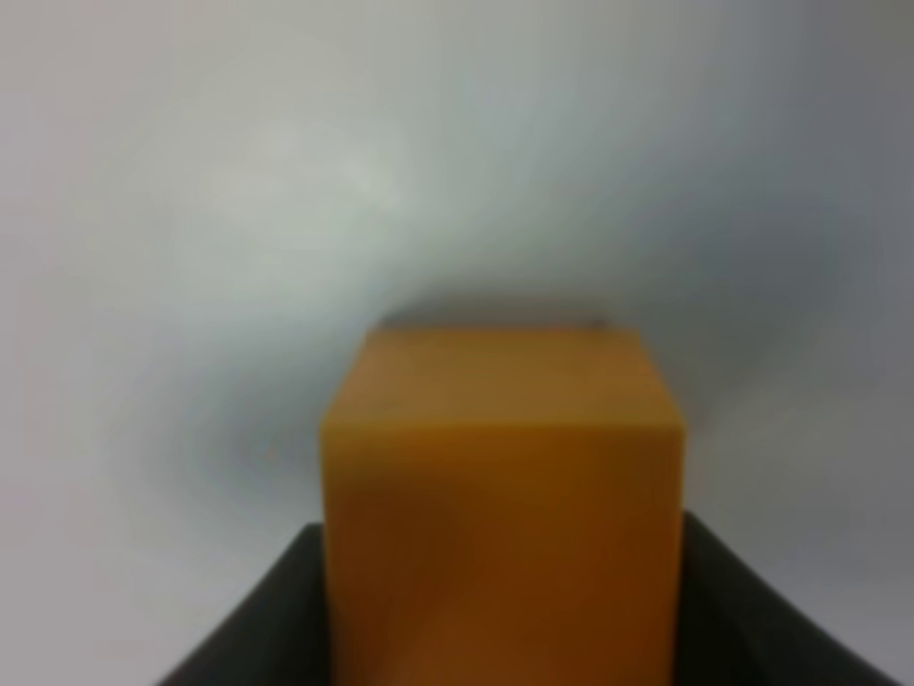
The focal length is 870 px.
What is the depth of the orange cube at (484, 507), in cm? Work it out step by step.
Physical span ≈ 4.3 cm
Opposite edges: (323, 507), (680, 507)
Span in the image = 680 − 323 = 357 px
Depth = focal length × physical span ÷ span in the image = 870 × 4.3 ÷ 357 = 10.5 cm
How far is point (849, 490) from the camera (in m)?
0.132
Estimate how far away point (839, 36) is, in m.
0.115
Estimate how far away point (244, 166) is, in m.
0.125
